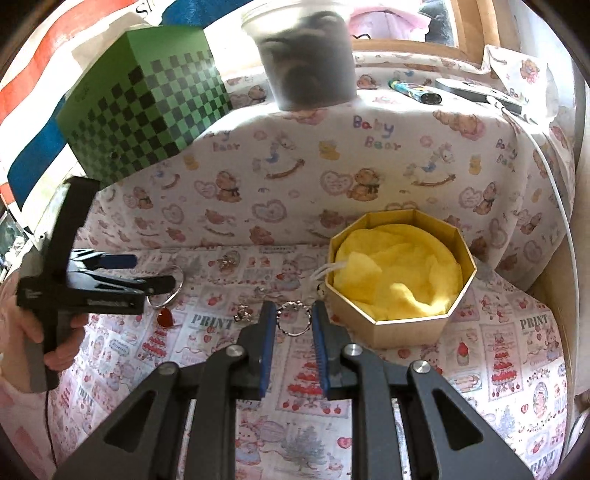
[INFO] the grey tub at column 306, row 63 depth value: 13.0 centimeters.
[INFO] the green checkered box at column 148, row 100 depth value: 12.3 centimeters.
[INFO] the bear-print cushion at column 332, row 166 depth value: 17.7 centimeters.
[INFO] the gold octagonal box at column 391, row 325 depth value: 12.4 centimeters.
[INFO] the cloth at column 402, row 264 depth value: 18.1 centimeters.
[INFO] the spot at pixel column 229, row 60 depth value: 22.0 centimeters.
